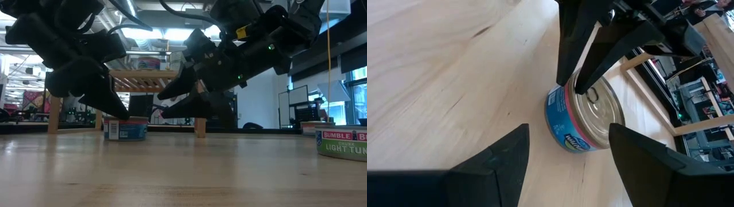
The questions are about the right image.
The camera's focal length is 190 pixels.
the blue-labelled tin at (585, 119) along-axis offset from the fingertips:
50 millimetres
sideways alignment to the blue-labelled tin at (585, 119):
20 millimetres to the right
